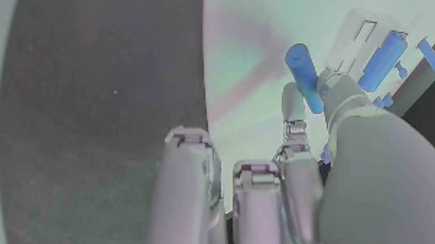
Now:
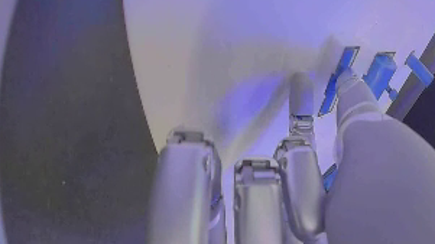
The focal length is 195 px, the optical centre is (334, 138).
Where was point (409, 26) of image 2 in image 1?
[424, 13]
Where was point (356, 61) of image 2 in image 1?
[372, 34]
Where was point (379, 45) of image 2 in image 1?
[394, 24]
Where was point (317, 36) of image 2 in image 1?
[343, 7]
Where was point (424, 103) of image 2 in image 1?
[433, 91]
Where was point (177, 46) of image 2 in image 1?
out of view
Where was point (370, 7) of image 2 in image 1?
out of view
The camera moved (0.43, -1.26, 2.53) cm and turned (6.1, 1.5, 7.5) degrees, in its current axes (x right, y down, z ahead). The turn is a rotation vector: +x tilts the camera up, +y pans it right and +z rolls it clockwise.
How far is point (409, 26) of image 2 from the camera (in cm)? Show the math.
Match in image 1: (424, 13)
Lens distortion: too large to triangulate
Depth ≈ 20.5 cm
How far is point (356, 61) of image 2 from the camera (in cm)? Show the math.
Match in image 1: (372, 34)
Lens distortion: too large to triangulate
Depth ≈ 14.4 cm
